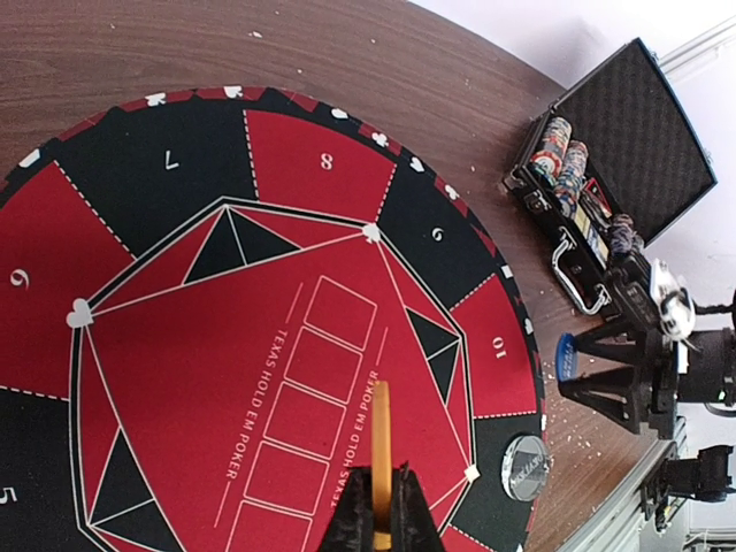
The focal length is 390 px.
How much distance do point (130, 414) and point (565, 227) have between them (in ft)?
1.439

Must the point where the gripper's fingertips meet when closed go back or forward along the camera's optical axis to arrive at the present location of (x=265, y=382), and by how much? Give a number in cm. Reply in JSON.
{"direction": "forward", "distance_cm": 11.9}

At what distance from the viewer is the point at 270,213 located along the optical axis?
0.243 m

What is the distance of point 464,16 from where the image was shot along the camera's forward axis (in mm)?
485

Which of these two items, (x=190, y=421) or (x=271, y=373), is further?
(x=271, y=373)

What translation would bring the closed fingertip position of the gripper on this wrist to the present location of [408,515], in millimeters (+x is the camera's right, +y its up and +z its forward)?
(5, 7, -25)

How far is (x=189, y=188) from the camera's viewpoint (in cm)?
21.6

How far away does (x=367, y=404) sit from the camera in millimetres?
244

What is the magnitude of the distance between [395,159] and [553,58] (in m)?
0.534

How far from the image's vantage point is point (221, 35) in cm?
25.9

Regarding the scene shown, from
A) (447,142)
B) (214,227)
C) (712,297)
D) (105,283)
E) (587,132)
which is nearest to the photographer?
(105,283)

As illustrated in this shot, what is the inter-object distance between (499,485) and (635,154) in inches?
21.45

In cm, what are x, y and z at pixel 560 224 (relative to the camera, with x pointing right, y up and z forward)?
(20.7, 7.2, 40.5)

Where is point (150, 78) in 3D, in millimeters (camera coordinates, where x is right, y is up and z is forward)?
(-165, 151, 217)

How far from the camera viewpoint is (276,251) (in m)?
0.238

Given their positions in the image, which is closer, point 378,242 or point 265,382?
point 265,382

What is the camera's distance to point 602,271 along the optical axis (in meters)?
0.419

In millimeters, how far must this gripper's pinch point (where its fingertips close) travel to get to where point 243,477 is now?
133

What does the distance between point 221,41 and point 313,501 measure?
348 millimetres

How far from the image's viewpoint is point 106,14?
204 millimetres

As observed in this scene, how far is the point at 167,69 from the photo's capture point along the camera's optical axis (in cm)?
22.6

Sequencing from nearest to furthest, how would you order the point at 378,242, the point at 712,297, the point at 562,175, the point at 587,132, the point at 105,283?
the point at 105,283
the point at 378,242
the point at 562,175
the point at 587,132
the point at 712,297

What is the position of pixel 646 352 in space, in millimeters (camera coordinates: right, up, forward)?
(193, -47, 231)

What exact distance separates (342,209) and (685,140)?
2.012 feet

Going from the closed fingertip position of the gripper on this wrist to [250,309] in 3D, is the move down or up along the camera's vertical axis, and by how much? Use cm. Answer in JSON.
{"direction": "up", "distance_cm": 3.9}

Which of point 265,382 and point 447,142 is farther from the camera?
point 447,142

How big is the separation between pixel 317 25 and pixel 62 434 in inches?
15.59
